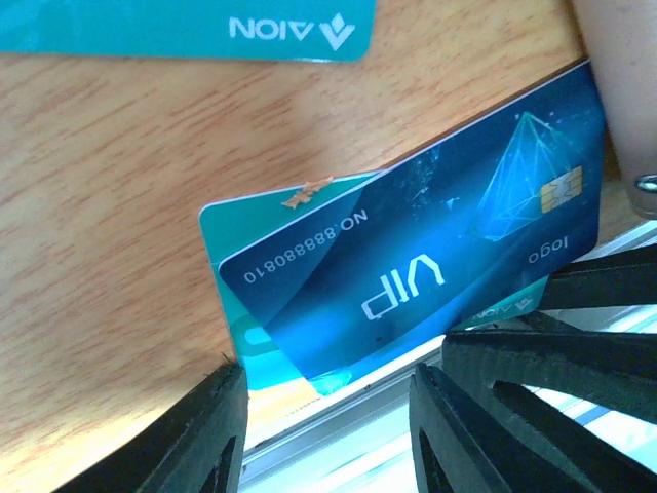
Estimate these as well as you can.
> Select farther or closer: relative to the camera, which way must the blue VIP card at pixel (x=388, y=266) move to reach the large teal VIP card at pixel (x=261, y=30)?
A) closer
B) farther
A)
> Which side of the image would the blue VIP card at pixel (x=388, y=266) move toward on its way to the large teal VIP card at pixel (x=261, y=30), the left or the right?
A) left
B) right
A)
> With respect to the picture, does the large teal VIP card at pixel (x=261, y=30) head down or up to reach the blue VIP card at pixel (x=388, y=266)?
A) up
B) down
B)
